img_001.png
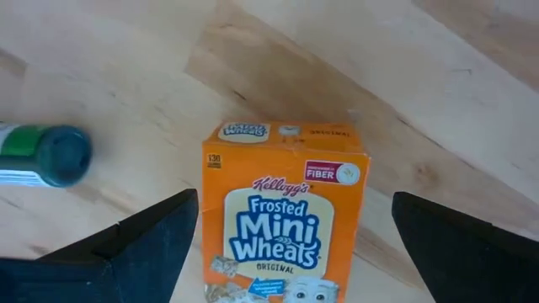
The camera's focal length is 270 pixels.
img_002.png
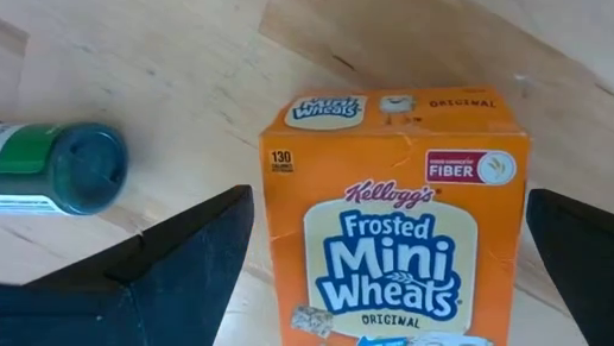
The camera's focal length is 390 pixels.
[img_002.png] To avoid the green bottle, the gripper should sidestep right.
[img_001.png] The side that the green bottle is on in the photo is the left.
